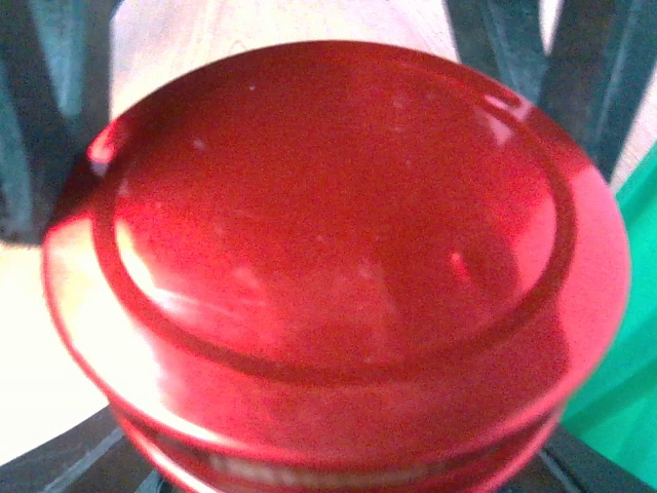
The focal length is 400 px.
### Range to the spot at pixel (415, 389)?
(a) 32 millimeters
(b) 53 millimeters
a

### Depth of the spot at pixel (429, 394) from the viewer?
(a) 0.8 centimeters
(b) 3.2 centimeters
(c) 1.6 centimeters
b

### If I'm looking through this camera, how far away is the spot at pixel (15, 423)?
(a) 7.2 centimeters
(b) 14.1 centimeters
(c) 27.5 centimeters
b

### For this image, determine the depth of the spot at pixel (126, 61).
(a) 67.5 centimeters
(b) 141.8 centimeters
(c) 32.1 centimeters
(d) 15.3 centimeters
c

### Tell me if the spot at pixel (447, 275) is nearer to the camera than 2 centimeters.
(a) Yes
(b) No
b

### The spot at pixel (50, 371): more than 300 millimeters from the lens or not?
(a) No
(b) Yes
a

